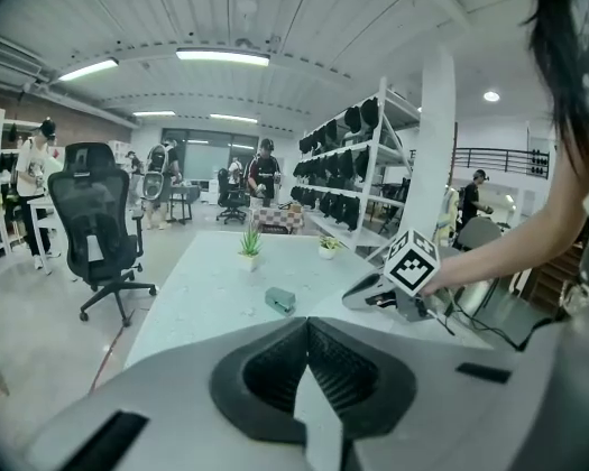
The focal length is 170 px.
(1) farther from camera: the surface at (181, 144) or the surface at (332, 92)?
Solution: The surface at (181, 144)
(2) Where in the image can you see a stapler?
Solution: (281, 299)
